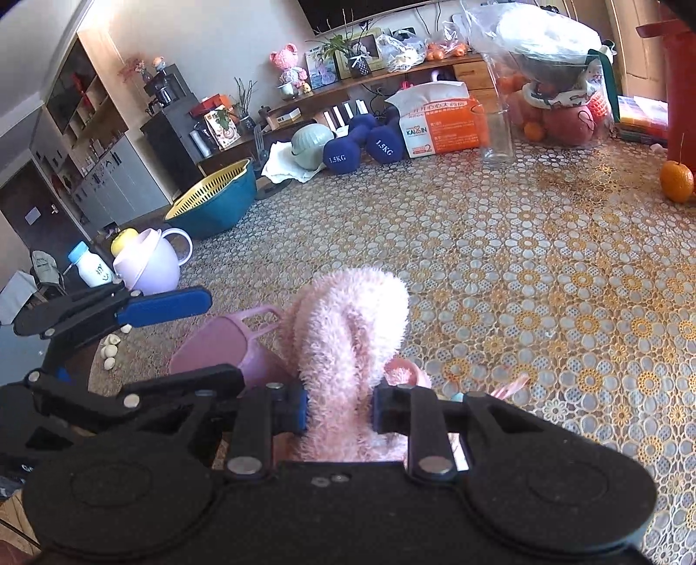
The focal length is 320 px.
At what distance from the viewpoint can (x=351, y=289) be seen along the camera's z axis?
12.5 cm

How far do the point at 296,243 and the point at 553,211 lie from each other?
315 mm

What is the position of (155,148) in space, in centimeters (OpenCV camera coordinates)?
(-166.0, -132.2, 233.2)

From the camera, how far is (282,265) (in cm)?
39.6

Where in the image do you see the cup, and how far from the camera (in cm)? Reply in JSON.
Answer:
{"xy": [226, 343], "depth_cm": 16.2}

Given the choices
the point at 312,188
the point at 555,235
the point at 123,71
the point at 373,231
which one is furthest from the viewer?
the point at 123,71

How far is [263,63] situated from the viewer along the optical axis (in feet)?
5.96

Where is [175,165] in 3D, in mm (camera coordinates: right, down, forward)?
(-1455, -1152, 2421)

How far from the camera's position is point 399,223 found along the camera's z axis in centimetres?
36.5

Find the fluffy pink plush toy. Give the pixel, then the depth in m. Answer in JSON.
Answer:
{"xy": [348, 343], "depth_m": 0.120}

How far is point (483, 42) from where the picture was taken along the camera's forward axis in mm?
317

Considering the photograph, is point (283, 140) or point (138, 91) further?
point (138, 91)

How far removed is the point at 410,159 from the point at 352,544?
1.716 feet

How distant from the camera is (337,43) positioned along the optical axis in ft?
4.92

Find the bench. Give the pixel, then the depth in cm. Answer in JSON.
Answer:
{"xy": [543, 283], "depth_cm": 23.0}

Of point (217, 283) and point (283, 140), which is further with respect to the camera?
point (283, 140)

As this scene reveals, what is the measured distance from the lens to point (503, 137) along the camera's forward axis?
351 mm

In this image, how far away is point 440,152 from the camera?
17.75 inches

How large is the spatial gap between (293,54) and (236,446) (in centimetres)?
229.8

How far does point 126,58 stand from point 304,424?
3592 mm
